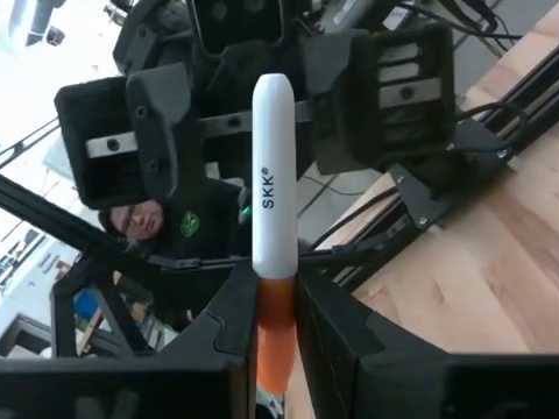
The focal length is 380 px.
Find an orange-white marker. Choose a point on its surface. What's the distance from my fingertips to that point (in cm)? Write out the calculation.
Where the fingertips would meet: pixel (274, 276), depth ≈ 10.9 cm
Orange-white marker: pixel (275, 161), depth ≈ 9.7 cm
Forward = object depth − fingertip depth = 9.7 − 10.9 = -1.2 cm
Right of the fingertips ≈ -0.1 cm
Down from the fingertips ≈ -3.1 cm
Straight-line distance = √(forward² + right² + down²) = √((-1.2)² + (-0.1)² + (-3.1)²) = 3.3 cm
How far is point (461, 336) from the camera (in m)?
0.35
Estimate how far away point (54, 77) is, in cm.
368.7
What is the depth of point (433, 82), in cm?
17.3
